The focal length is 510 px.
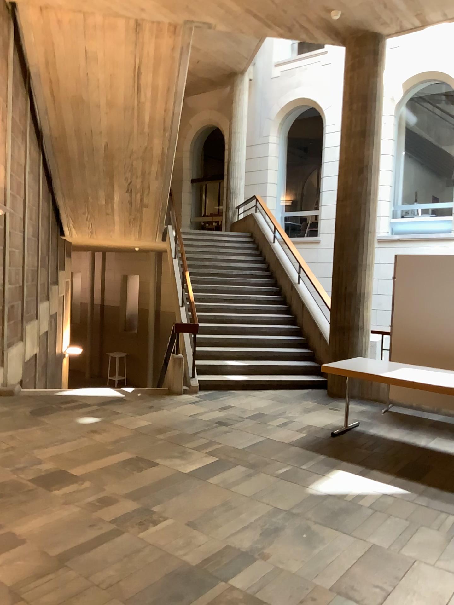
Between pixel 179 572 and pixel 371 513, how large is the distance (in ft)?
4.72

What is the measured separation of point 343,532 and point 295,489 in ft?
2.08

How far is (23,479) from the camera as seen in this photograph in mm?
3719

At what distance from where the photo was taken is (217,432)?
16.3ft

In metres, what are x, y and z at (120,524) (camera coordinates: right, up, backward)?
(-0.66, -1.43, -3.15)

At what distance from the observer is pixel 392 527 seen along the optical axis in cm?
324

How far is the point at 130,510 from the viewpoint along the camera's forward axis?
3336mm

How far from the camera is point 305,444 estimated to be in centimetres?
470

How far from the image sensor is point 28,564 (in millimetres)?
2707

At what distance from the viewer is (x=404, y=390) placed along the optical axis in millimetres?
4629

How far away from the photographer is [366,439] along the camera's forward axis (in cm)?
487

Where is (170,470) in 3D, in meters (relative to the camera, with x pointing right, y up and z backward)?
(-0.44, -1.39, -4.02)

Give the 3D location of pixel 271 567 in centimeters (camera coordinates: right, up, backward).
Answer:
(25, -148, -275)

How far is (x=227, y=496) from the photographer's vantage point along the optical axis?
359cm
